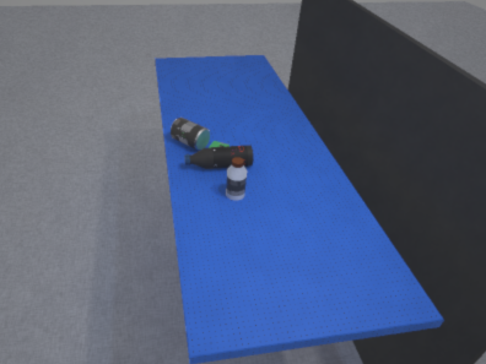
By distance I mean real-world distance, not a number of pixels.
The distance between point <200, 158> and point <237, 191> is 6.4 inches.
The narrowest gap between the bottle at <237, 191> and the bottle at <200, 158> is 2.9 inches.
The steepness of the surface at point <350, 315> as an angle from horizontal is 0 deg.
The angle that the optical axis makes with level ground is 38 deg.
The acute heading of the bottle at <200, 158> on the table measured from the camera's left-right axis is 12 deg.
